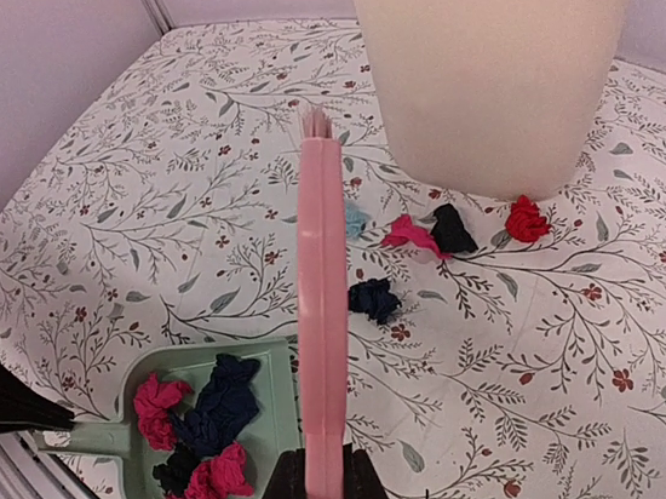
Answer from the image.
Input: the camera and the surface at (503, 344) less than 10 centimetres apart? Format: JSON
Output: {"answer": false}
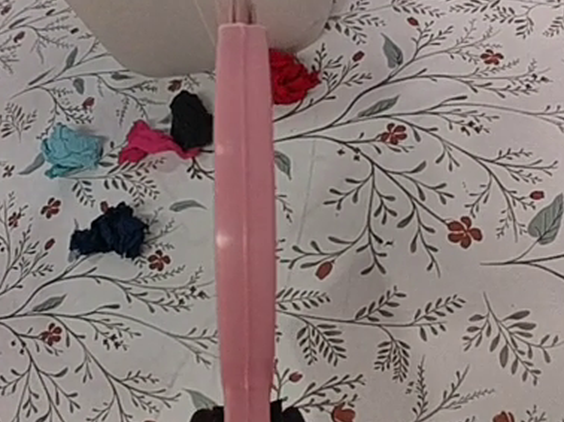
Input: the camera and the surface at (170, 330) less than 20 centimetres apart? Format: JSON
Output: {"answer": false}
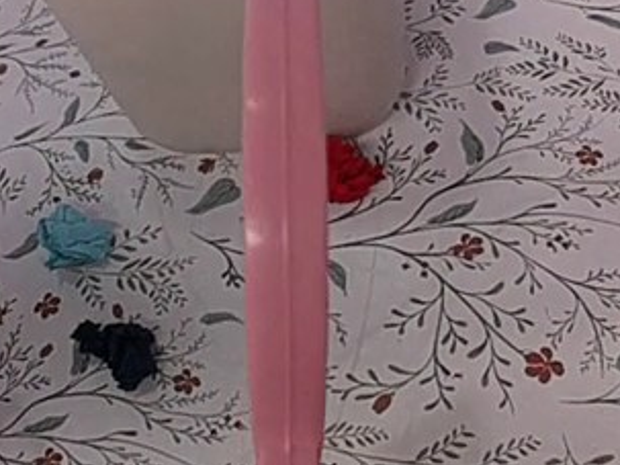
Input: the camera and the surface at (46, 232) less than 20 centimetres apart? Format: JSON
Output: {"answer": false}
